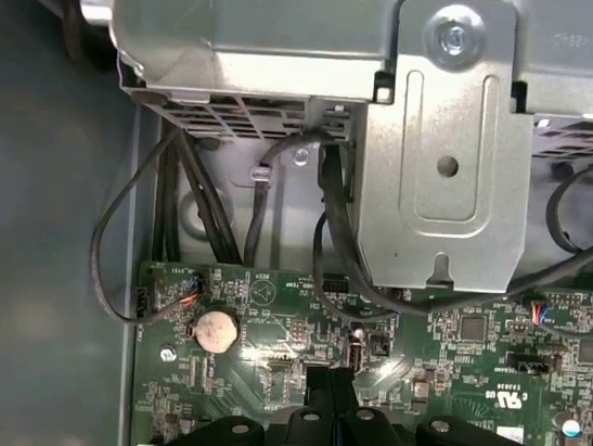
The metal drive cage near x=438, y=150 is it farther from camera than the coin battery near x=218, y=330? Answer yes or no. no
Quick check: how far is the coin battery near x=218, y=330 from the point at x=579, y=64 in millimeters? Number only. 172
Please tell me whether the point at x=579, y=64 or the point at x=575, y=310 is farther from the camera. point at x=575, y=310
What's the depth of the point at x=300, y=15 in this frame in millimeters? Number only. 122
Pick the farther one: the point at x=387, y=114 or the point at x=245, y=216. point at x=245, y=216
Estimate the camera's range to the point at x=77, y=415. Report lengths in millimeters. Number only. 164
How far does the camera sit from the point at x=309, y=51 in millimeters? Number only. 123
